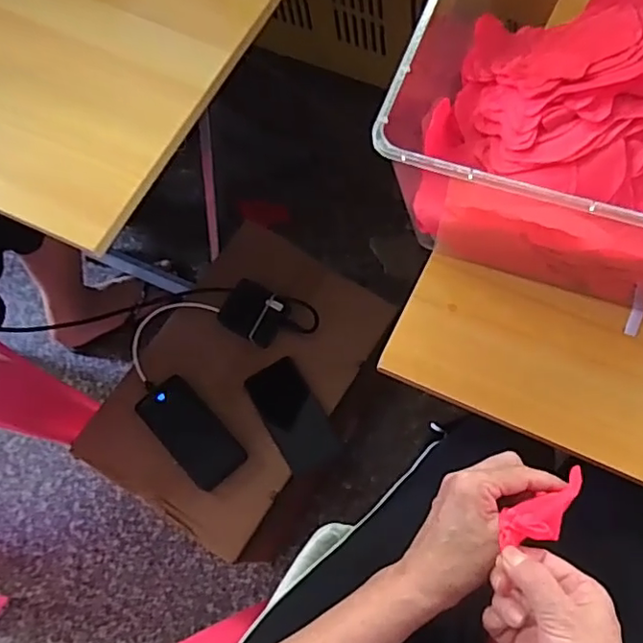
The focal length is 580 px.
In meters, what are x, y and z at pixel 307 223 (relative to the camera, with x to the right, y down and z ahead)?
(-0.013, -0.182, 1.157)

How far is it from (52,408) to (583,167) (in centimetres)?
73.0

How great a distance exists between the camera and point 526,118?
0.47 meters

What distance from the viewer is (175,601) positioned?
90.9 cm

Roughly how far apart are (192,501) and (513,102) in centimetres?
61.0

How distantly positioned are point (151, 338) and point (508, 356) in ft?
1.86

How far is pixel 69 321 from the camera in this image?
1051 millimetres

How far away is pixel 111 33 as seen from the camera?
2.083 feet

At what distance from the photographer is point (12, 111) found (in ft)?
1.98

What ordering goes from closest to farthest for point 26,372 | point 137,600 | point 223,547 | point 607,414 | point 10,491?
point 607,414 < point 223,547 < point 26,372 < point 137,600 < point 10,491

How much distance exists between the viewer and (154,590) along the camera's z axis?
0.92 meters

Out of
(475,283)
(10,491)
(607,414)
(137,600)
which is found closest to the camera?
(607,414)

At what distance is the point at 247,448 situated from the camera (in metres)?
0.80

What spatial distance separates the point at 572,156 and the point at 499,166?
0.193 ft

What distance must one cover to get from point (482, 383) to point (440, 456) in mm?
114

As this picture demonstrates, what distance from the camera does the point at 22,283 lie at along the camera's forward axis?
116.7 cm

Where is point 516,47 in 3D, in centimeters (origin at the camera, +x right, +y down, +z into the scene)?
(18.9, -25.5, 54.8)

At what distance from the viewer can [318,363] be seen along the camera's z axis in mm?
832

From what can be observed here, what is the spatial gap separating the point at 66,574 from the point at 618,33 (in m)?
1.03

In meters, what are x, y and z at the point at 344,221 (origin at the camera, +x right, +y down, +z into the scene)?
(0.057, -0.187, 1.148)

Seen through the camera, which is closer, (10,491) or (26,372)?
(26,372)

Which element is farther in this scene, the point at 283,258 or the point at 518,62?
the point at 283,258

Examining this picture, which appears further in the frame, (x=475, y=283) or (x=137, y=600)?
(x=137, y=600)
